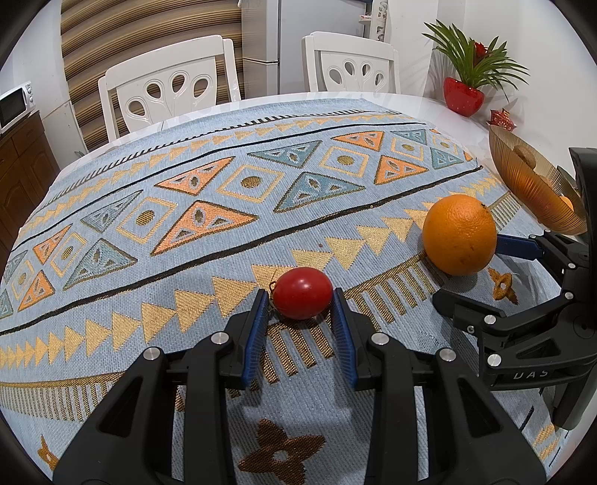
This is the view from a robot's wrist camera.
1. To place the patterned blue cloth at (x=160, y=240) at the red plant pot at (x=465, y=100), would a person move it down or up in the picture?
up
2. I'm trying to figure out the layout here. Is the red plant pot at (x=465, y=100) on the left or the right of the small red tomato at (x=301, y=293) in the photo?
right
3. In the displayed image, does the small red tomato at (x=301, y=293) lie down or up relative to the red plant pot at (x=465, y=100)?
down
